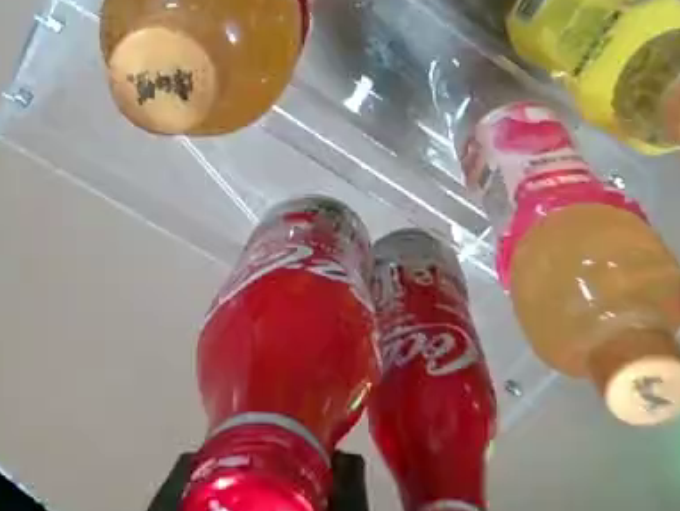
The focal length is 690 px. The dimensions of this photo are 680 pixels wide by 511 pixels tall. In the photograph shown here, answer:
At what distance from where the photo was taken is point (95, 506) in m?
0.697

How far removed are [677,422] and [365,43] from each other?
0.438 metres

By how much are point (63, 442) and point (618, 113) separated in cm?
57.7

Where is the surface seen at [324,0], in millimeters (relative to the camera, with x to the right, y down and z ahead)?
(-10, -166, 451)

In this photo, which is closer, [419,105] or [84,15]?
[84,15]

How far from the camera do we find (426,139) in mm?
497

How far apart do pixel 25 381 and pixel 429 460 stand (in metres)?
0.494

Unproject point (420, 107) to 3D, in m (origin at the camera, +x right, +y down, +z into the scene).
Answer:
(0.056, -0.103, 0.485)

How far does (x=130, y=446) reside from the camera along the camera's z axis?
0.654m

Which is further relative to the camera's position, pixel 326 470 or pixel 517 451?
pixel 517 451

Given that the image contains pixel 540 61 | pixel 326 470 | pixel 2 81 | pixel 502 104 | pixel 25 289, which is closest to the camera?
pixel 326 470

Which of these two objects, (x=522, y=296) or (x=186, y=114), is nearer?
(x=186, y=114)

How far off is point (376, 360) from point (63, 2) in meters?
0.213

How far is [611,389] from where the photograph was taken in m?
0.229

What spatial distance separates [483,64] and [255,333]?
35.4 centimetres

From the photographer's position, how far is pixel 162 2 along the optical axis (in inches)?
7.53

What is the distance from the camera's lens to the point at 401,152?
1.646 ft

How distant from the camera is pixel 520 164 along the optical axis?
0.339m

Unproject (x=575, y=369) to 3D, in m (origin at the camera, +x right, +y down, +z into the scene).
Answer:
(0.086, 0.042, 0.257)

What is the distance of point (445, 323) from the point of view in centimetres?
28.8

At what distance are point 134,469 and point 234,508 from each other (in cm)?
60.2

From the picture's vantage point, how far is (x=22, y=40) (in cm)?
46.4

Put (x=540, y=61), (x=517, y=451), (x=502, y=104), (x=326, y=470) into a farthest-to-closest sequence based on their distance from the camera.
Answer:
(x=517, y=451) > (x=502, y=104) > (x=540, y=61) > (x=326, y=470)
